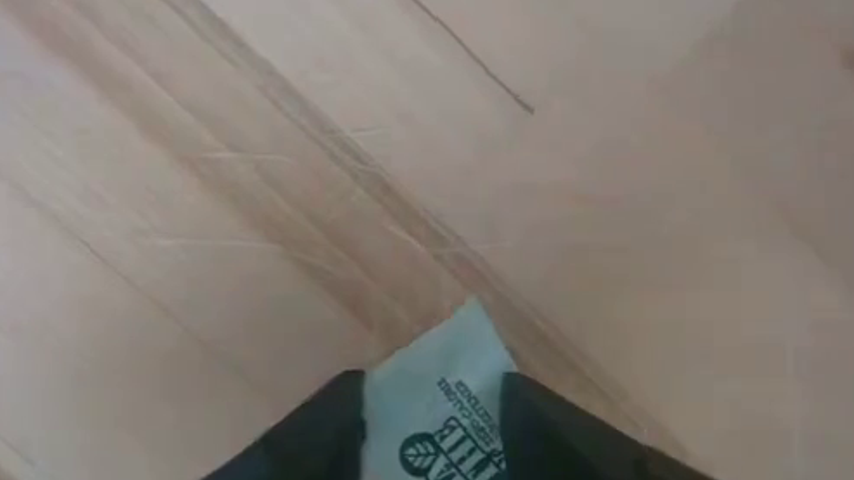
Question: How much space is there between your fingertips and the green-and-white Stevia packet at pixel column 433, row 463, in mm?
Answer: 14 mm

